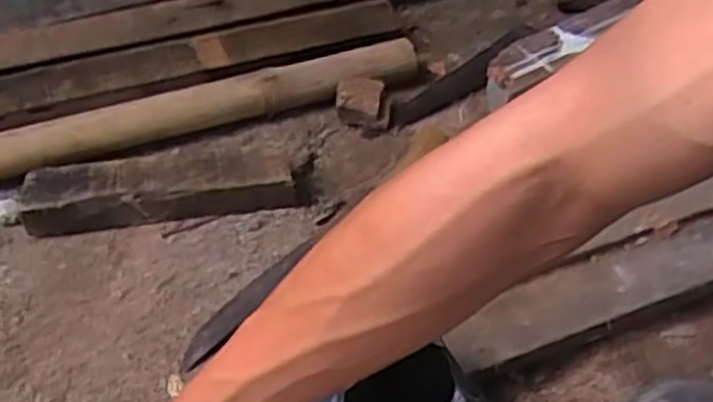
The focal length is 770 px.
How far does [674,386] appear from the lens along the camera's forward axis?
0.618 m

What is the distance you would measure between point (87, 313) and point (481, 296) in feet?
1.572

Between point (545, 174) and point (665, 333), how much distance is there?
1.621 feet

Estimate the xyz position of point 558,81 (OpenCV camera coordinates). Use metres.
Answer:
(0.080, -0.048, 0.314)

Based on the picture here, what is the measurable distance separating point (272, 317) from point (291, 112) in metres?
0.544

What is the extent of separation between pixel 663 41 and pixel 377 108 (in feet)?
2.081

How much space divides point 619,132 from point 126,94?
2.250 ft

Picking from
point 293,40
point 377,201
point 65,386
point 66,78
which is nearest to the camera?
point 377,201

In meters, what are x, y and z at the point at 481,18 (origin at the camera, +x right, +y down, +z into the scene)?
(0.177, -0.260, 1.119)

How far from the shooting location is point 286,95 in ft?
2.912

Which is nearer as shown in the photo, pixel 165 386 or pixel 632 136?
pixel 632 136

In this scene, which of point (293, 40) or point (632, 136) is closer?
point (632, 136)

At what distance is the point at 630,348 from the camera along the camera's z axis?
2.345 feet

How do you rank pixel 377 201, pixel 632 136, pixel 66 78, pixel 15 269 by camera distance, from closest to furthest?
pixel 632 136 < pixel 377 201 < pixel 15 269 < pixel 66 78

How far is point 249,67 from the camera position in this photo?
89.6cm

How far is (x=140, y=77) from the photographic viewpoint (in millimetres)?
859

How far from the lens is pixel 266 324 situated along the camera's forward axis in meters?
0.383

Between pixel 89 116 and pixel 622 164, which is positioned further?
pixel 89 116

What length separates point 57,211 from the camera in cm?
74.0

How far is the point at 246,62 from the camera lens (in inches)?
35.20

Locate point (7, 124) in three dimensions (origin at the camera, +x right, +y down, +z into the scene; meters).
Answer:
(-0.380, -0.083, 0.814)

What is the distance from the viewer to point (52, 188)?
748mm

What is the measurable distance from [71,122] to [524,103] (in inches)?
23.92
